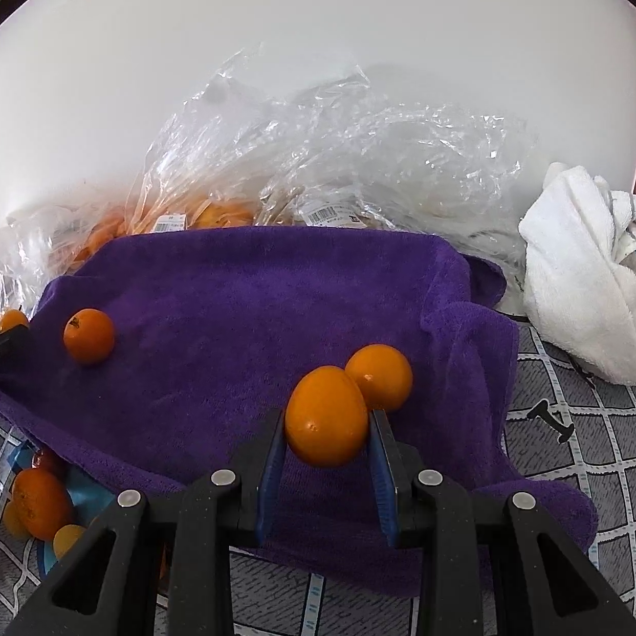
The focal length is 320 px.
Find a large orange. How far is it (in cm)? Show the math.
Pixel: (327, 415)
Opposite edges: (285, 416), (367, 416)
Apparent size = 367 - 285 = 82 px
Real size ~ 2.9 cm
Depth = focal length * real size / apparent size = 320 * 2.9 / 82 = 11.3 cm
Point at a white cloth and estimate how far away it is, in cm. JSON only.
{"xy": [591, 300], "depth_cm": 14.1}
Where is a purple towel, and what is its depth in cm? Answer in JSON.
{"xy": [222, 319], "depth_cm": 21.5}
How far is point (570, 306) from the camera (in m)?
0.155
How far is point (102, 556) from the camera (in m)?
0.045
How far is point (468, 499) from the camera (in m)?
0.066
